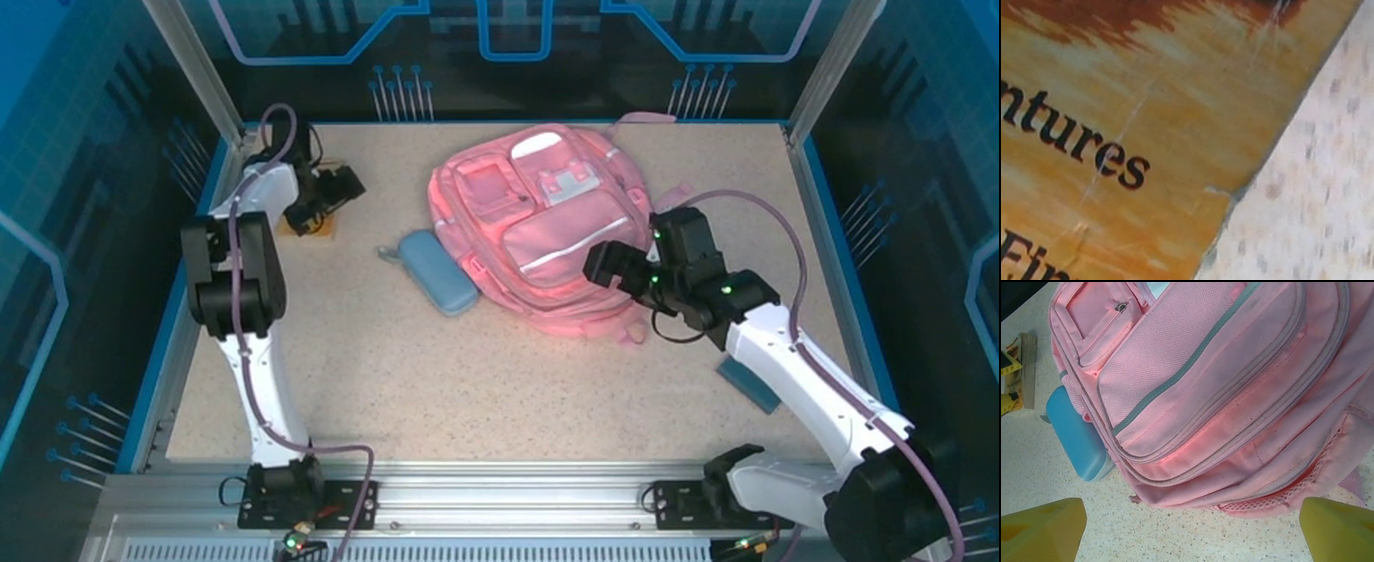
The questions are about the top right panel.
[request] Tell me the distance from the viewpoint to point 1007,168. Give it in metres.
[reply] 0.092 m
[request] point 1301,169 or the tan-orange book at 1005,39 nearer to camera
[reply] The tan-orange book at 1005,39
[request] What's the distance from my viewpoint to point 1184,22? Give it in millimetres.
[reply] 93 mm
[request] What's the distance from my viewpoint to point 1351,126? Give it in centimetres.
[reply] 13.2 cm
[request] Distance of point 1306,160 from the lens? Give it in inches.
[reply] 5.1 in
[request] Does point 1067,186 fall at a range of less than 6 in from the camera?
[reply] Yes
